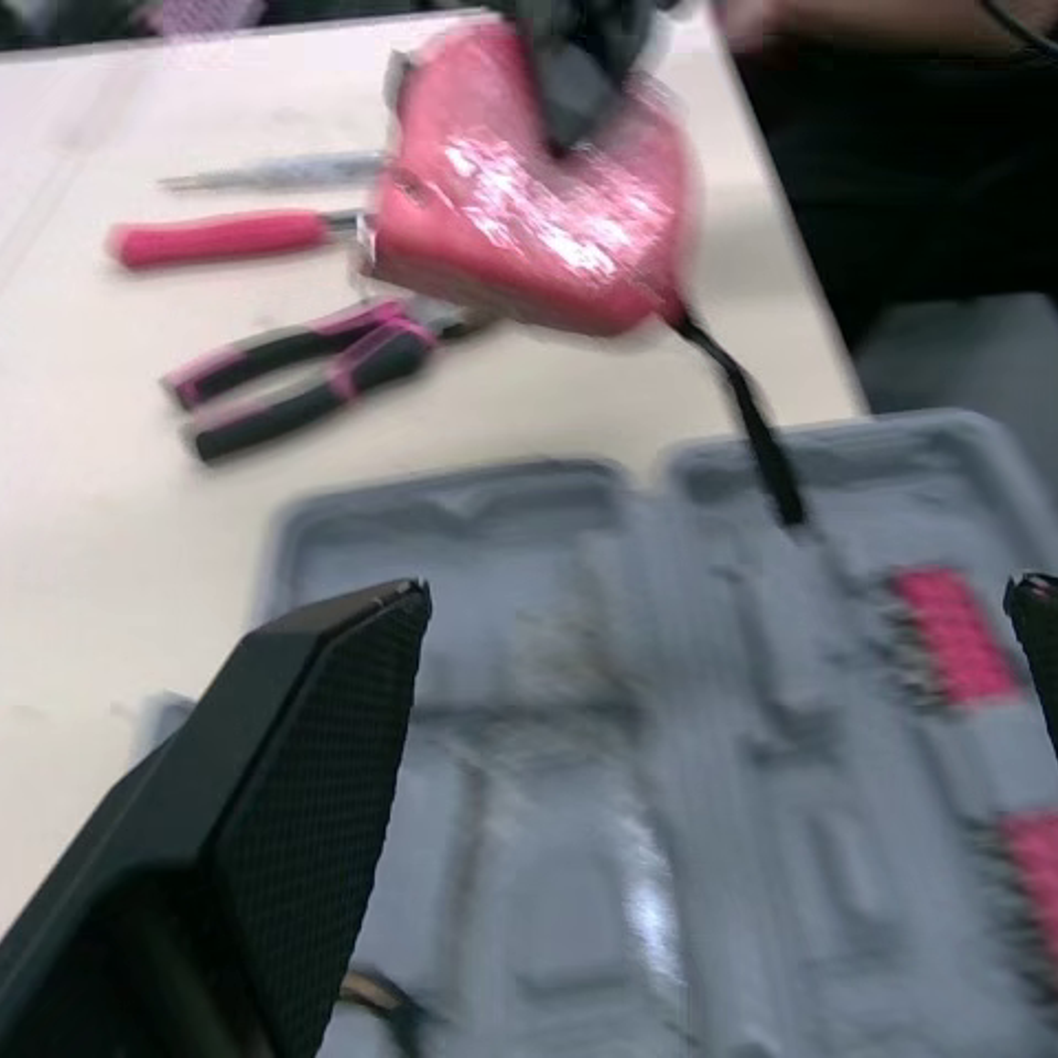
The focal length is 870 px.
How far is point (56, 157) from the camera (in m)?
0.525
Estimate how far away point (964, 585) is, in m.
0.257
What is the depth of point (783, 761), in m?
0.227
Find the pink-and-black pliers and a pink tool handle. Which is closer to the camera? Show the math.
Pink-and-black pliers: at (380, 342), depth ≈ 35.4 cm
Pink tool handle: at (263, 232), depth ≈ 42.3 cm
Compare the depths: 35.4 < 42.3
Closer: pink-and-black pliers
